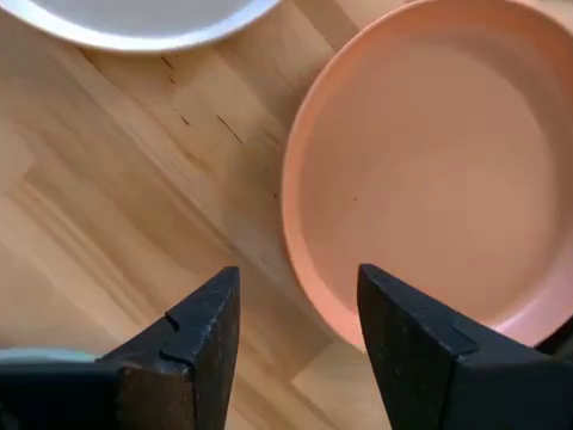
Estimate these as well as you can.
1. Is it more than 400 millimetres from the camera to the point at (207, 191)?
no
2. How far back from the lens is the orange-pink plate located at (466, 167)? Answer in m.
0.218 metres
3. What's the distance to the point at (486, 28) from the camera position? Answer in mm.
208 millimetres
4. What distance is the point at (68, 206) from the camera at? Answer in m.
0.176 metres
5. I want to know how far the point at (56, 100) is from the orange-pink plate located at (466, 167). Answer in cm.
21.0 centimetres
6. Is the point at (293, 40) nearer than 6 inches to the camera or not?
no
